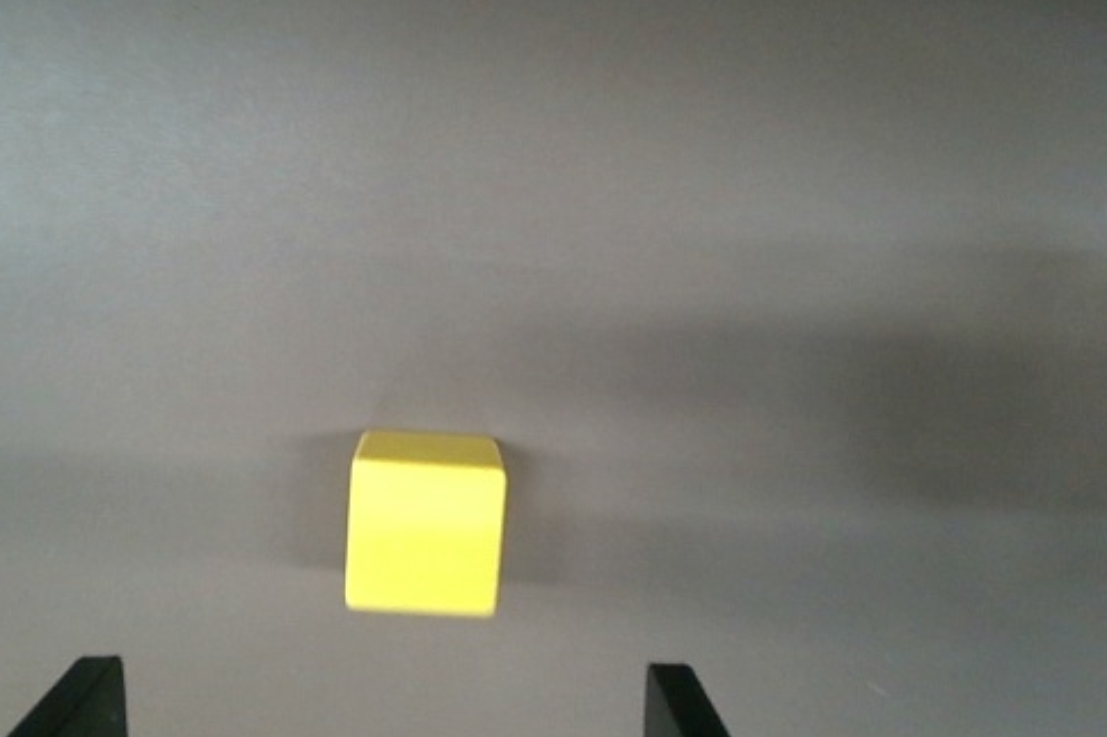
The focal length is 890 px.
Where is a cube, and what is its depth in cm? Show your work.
Pixel: (426, 522)
Opposite edges: (421, 615), (430, 434)
Span in the image = sqrt((430 - 421)^2 + (615 - 434)^2) = 181 px
Physical span ≈ 6.1 cm
Depth = focal length * physical span / span in the image = 890 * 6.1 / 181 = 30.0 cm
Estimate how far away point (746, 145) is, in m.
0.31
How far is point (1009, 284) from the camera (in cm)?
31.9
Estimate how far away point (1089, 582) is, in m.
0.34
